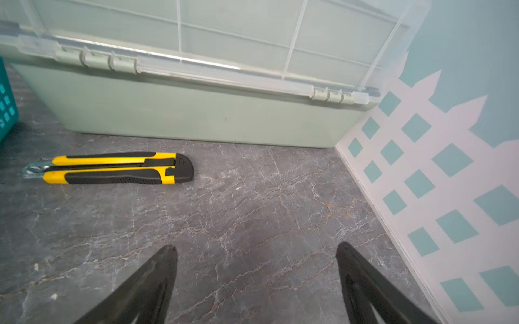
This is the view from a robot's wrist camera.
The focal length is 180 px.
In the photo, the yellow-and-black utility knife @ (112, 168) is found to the left of the gripper.
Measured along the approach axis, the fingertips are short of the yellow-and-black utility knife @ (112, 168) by 11 centimetres.
